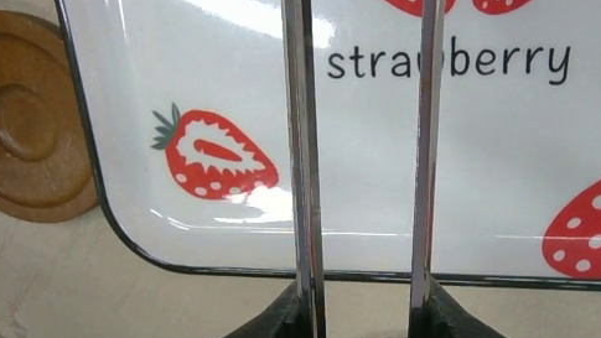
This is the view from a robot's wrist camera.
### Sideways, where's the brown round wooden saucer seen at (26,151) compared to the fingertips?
left by 18.4cm

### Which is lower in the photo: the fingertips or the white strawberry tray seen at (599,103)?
the fingertips

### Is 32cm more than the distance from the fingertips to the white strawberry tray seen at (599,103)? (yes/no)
yes

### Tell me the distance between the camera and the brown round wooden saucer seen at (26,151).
approx. 26.1cm

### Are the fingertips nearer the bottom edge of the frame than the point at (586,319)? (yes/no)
no

